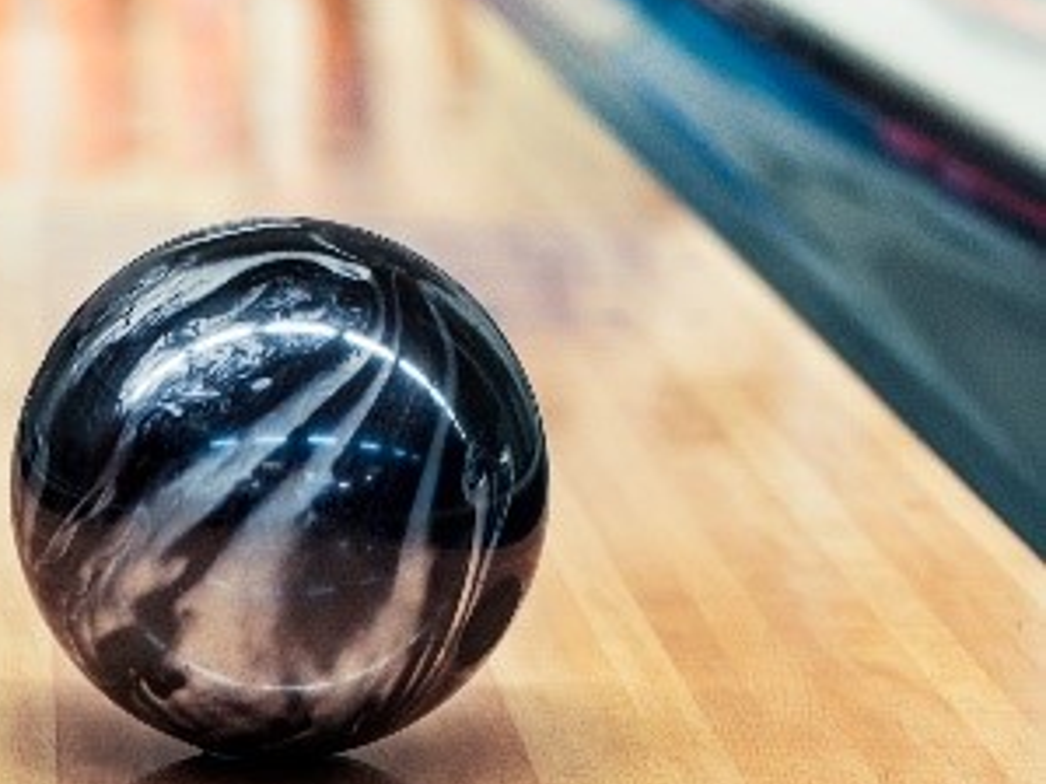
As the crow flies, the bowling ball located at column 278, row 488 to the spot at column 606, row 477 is sixty-six centimetres.
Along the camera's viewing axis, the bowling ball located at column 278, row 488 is two hundred twenty-one centimetres out.
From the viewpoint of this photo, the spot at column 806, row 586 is two hundred sixty-one centimetres away.
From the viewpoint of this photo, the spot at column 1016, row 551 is two hundred sixty-six centimetres away.
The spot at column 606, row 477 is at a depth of two hundred eighty-three centimetres.
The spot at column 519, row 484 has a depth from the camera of two hundred twenty-five centimetres.
